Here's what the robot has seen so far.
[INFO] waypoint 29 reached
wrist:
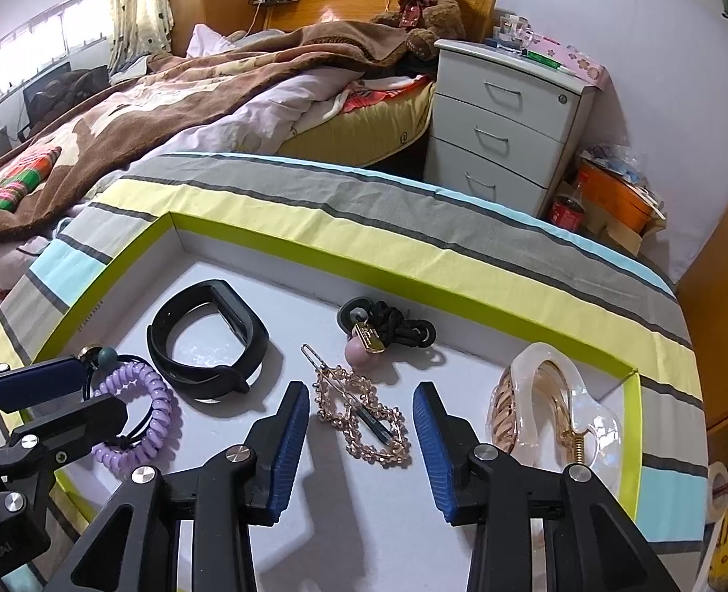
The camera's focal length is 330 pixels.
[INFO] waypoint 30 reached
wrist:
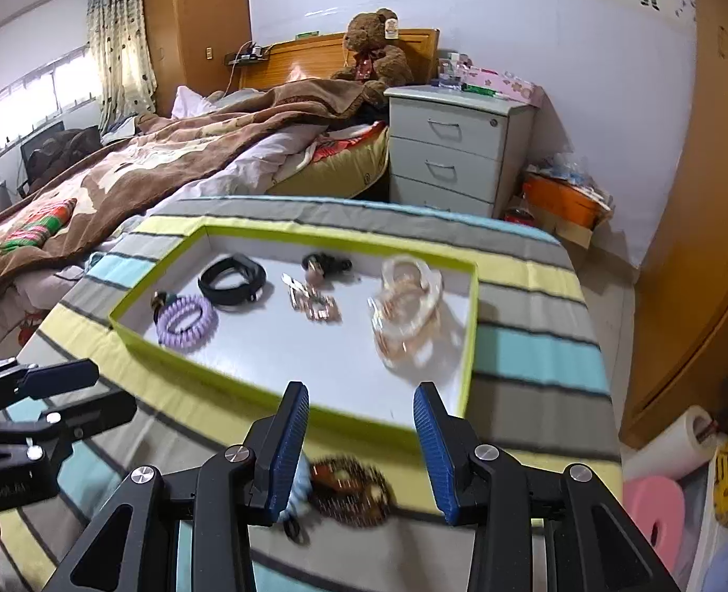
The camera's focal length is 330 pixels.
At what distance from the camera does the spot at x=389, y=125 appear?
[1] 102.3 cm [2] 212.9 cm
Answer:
[1]
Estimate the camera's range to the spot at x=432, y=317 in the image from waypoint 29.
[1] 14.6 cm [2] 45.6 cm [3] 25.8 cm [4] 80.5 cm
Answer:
[1]
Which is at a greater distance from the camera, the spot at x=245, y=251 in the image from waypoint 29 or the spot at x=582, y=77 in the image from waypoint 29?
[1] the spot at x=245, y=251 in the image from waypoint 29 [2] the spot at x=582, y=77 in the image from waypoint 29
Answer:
[2]
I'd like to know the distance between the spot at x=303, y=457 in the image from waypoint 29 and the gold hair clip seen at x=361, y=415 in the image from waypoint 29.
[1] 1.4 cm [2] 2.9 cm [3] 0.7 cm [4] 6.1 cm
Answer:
[2]
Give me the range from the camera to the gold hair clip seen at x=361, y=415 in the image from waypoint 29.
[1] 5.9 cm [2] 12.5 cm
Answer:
[2]
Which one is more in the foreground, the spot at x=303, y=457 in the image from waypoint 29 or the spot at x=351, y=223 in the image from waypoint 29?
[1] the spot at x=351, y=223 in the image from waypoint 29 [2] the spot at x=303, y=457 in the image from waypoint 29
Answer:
[2]
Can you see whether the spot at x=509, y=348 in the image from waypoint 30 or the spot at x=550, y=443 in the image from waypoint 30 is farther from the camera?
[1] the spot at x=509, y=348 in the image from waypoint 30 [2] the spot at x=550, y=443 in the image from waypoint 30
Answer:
[1]
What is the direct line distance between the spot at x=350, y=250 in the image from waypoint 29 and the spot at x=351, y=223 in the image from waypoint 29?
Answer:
2.7 cm.
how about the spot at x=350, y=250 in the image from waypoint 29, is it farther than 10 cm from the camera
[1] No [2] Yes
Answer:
[2]
